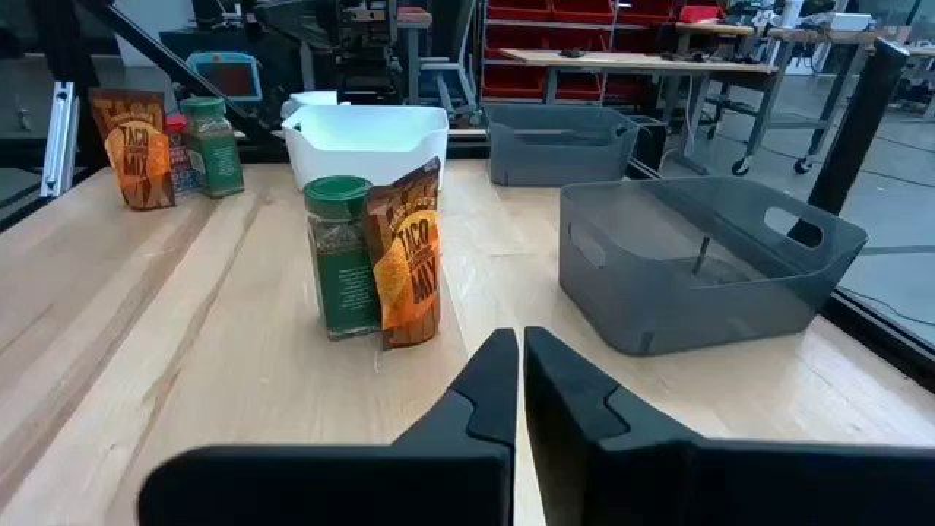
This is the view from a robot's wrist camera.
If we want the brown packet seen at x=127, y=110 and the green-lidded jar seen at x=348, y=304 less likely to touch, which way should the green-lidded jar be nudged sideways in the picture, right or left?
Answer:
Right.
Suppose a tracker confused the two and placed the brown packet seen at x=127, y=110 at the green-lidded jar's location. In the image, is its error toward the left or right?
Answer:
Right.
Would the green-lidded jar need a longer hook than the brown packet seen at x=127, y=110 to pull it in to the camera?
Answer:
No.
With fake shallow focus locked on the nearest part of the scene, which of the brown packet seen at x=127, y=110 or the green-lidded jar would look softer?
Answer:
The brown packet.
